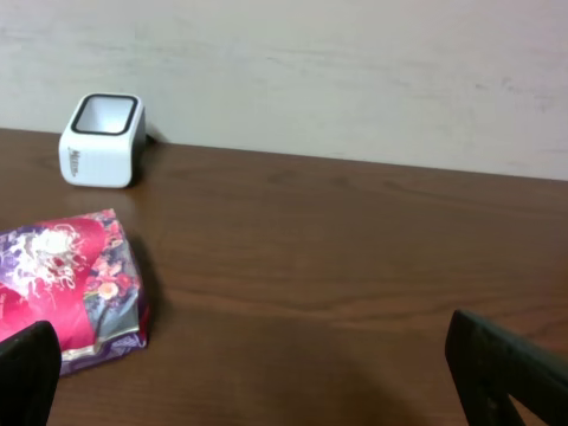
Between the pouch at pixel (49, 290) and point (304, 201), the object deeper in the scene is point (304, 201).
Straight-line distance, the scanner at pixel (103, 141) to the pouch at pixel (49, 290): 25.4 centimeters.
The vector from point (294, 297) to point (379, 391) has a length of 10.3 centimeters.
